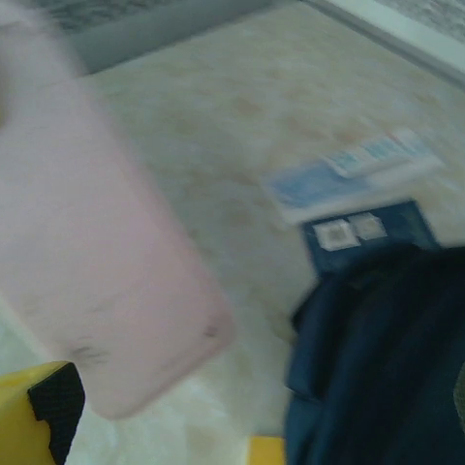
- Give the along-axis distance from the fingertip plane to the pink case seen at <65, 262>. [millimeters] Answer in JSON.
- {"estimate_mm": 87}
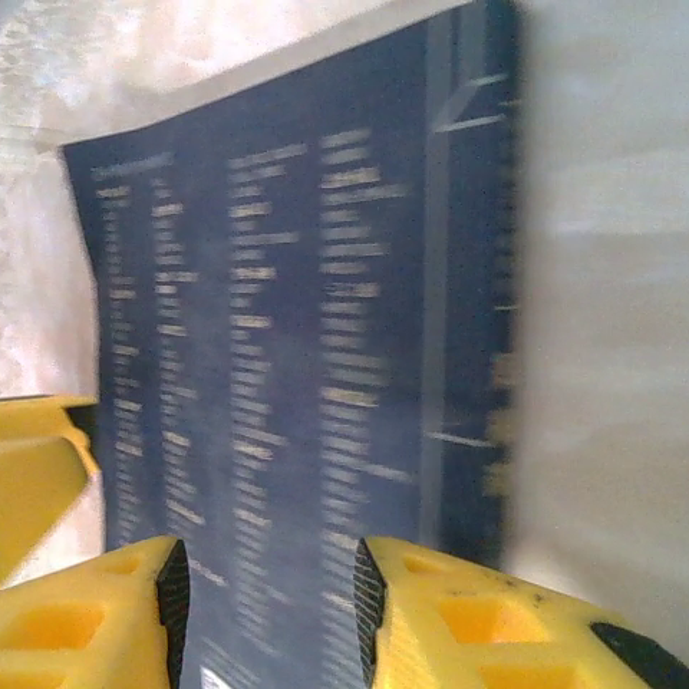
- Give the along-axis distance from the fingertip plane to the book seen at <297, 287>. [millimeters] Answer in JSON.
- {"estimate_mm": 49}
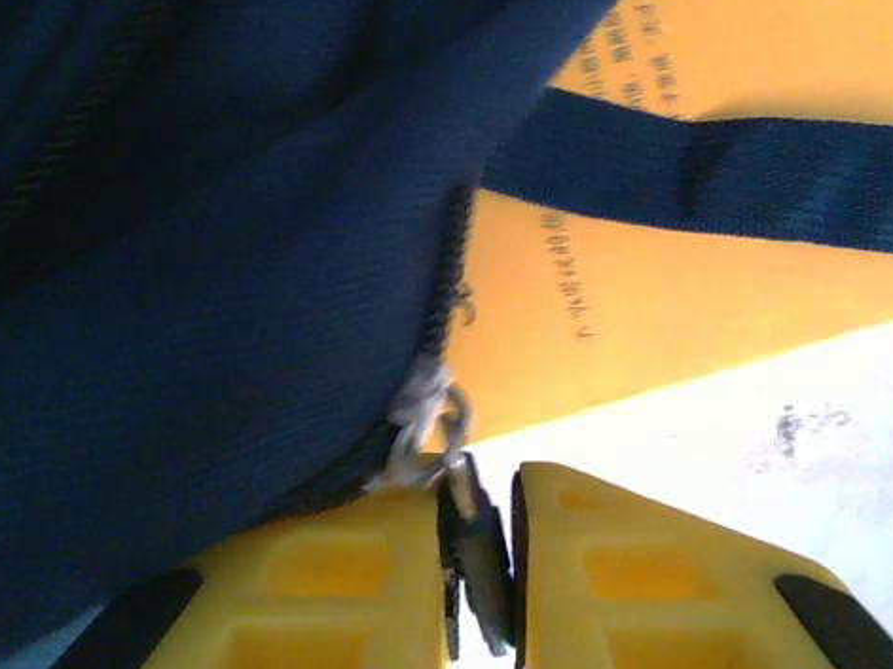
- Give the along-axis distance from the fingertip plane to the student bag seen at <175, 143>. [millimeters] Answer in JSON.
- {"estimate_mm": 53}
